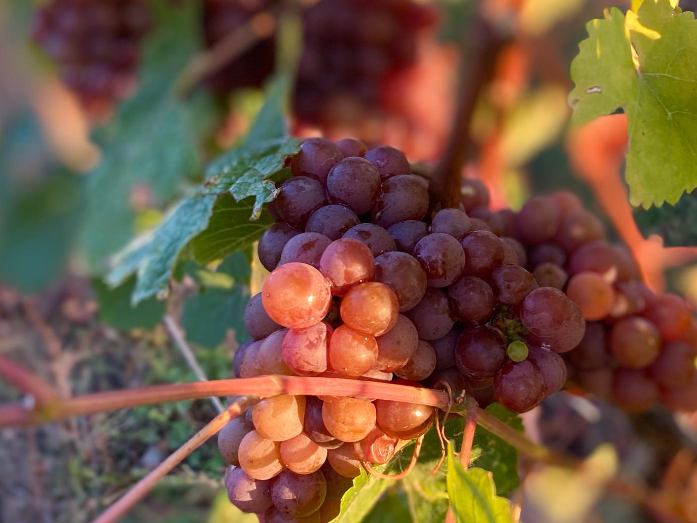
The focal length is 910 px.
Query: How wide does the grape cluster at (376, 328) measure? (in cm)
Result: Around 8.6 cm
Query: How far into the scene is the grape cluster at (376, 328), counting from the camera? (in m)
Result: Around 0.185 m
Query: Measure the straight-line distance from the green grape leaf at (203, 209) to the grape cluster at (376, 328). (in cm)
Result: Around 7.4 cm
